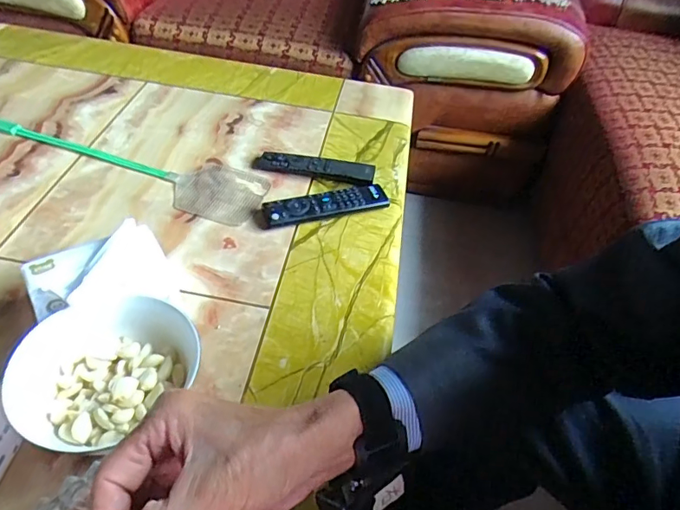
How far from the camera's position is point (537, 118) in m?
1.261

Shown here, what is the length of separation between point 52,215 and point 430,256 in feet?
3.405

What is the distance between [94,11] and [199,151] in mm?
750

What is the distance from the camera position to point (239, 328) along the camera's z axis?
1.659ft

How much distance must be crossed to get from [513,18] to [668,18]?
0.859 metres

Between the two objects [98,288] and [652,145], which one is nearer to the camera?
[98,288]

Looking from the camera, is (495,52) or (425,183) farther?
(425,183)

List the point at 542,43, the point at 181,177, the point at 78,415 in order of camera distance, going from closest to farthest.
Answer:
1. the point at 78,415
2. the point at 181,177
3. the point at 542,43

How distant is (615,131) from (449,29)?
0.432 meters

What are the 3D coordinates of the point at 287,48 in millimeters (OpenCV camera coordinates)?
(-129, -505, 1196)

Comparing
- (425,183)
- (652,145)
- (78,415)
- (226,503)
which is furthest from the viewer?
(425,183)

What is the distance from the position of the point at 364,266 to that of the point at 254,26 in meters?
0.877

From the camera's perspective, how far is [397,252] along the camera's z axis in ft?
2.008

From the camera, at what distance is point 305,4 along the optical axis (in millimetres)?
1280

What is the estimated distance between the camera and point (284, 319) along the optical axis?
521 millimetres

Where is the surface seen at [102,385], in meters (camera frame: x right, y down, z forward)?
(-0.196, 0.108, 0.403)

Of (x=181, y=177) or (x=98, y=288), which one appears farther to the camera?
(x=181, y=177)

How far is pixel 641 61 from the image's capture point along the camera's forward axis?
129.3cm

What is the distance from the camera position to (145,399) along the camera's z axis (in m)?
0.391

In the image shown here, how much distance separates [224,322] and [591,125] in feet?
3.160

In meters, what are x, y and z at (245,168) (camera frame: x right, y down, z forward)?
(-0.133, -0.122, 0.690)

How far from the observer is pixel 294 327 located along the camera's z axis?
20.22 inches

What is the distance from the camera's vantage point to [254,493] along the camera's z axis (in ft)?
0.787
